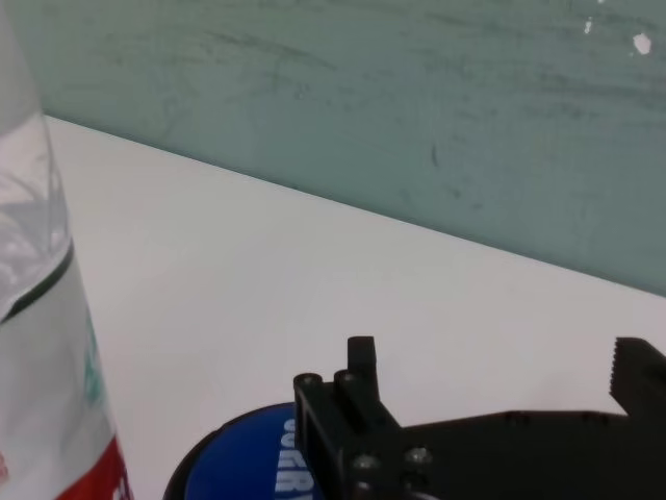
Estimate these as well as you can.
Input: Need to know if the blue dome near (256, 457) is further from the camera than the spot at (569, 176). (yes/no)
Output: no
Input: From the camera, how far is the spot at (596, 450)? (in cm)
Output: 11.3cm
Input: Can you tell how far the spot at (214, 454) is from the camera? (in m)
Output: 0.187m
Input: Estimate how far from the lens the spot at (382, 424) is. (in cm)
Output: 12.3cm
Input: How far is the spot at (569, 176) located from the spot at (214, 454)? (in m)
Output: 0.242m
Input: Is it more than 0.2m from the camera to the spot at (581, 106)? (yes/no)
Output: yes
